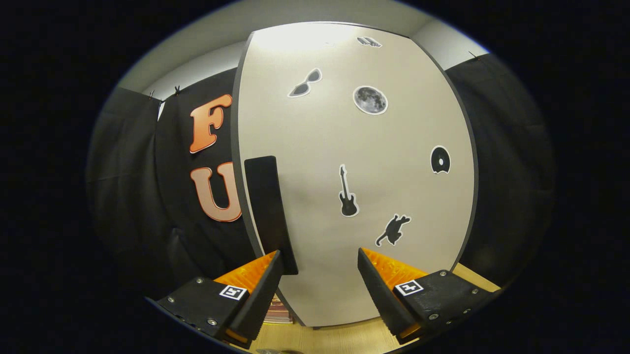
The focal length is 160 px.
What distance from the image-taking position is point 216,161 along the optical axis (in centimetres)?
57.5

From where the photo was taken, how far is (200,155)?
1.863 ft

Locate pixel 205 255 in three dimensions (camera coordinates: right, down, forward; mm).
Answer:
(-621, 477, 621)

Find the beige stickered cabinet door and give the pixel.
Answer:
(355, 162)

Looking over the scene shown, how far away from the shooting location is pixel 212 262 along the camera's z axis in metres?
0.633

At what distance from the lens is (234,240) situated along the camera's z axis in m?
0.625

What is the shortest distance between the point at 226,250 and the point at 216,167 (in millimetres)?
475

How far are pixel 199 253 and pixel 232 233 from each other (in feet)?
1.019

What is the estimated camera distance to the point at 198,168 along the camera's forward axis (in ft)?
1.878

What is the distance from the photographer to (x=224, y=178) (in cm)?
58.2

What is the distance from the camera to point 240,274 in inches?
3.47

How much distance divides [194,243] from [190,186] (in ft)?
1.171

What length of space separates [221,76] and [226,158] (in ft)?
1.869

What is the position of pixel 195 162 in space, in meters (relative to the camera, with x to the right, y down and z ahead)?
(-0.567, -0.101, 0.570)

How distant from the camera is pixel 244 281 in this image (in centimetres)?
8.0
